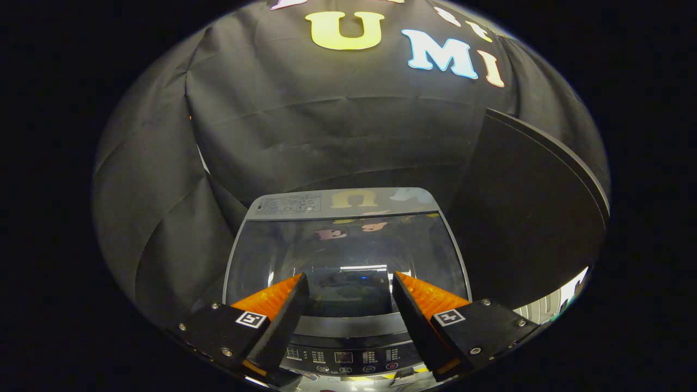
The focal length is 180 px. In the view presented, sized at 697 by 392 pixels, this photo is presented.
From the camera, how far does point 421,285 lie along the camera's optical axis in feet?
0.40

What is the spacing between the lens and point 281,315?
0.08 metres

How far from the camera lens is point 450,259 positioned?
0.795 feet

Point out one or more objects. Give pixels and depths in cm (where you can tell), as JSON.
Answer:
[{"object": "clothes", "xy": [352, 288]}, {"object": "large dark curved panel", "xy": [534, 217]}, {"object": "small display", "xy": [344, 358]}, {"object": "grey top-loading washing machine", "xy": [348, 256], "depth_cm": 26.1}]

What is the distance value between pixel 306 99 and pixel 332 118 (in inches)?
5.35

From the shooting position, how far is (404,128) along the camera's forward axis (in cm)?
66.8

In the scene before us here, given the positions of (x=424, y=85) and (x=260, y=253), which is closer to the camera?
(x=260, y=253)

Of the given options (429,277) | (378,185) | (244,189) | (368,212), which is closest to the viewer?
(429,277)

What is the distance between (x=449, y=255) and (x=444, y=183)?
0.76 meters

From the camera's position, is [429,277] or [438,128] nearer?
[429,277]

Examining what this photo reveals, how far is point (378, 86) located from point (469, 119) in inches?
19.21

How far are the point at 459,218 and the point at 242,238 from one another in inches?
17.37

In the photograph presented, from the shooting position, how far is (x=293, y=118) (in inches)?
21.98

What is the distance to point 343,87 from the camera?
0.53m

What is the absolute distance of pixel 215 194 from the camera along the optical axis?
533 mm

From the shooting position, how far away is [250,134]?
52.4 centimetres

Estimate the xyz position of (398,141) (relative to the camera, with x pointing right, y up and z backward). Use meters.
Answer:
(0.199, 0.304, -0.703)

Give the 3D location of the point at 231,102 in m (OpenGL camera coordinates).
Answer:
(-0.421, 0.403, -0.412)
